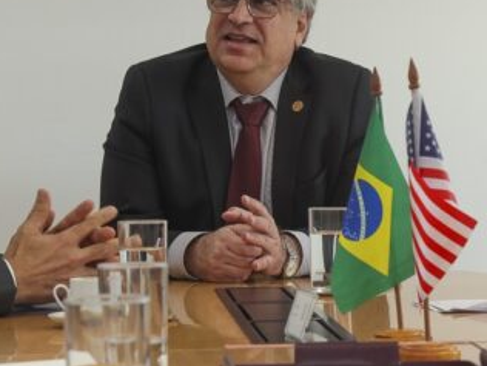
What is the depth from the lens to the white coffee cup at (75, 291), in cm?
222.7
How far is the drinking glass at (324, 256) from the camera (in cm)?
292.0
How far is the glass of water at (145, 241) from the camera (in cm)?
250.2
